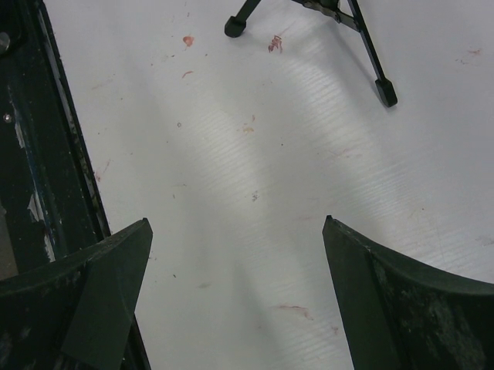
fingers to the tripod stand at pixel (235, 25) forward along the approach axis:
20.1 centimetres.
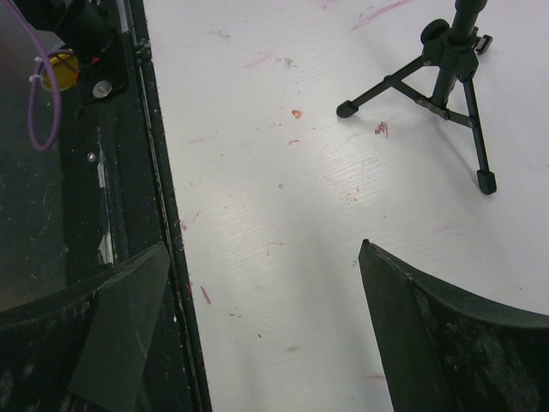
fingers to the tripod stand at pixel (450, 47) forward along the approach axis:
16.5 centimetres.
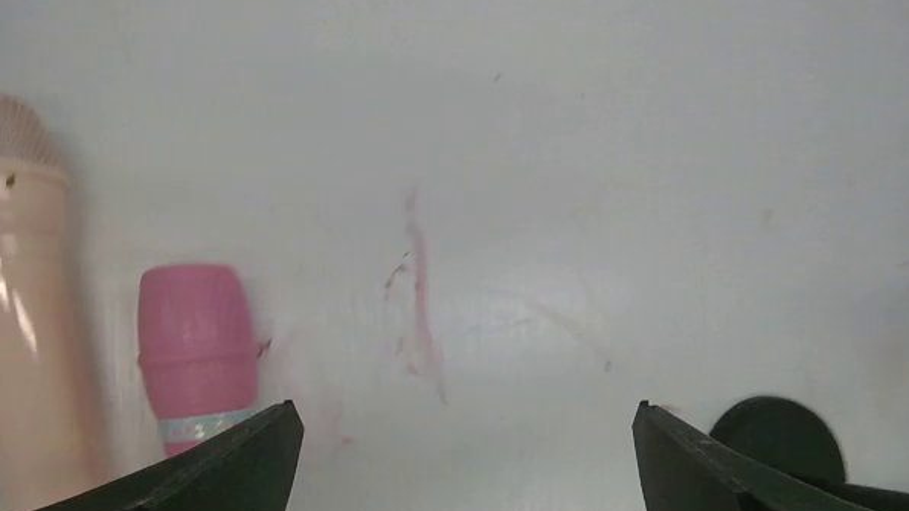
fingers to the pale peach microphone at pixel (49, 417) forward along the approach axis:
4.2 centimetres.
